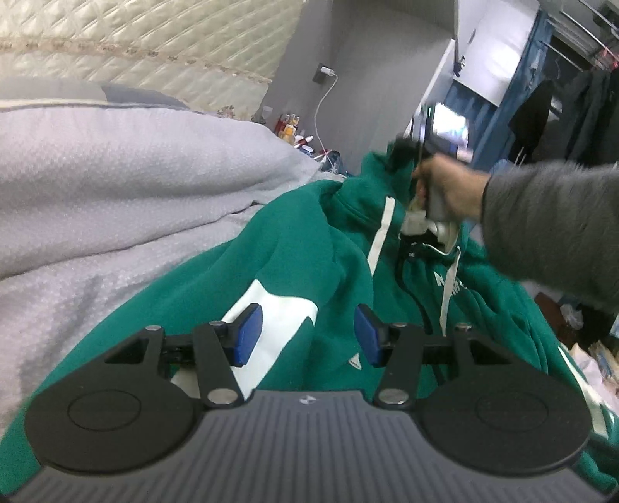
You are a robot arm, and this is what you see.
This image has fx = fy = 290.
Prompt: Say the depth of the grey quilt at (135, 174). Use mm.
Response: Looks like 241 millimetres.

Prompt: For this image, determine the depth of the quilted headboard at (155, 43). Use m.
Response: Approximately 0.47 metres.

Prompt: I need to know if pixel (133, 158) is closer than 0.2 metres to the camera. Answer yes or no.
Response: No

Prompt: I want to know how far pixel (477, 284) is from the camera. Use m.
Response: It's 0.42 metres away.

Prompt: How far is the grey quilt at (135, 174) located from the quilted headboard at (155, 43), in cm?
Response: I get 48 centimetres.

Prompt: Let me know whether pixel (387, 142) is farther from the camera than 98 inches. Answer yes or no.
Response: No

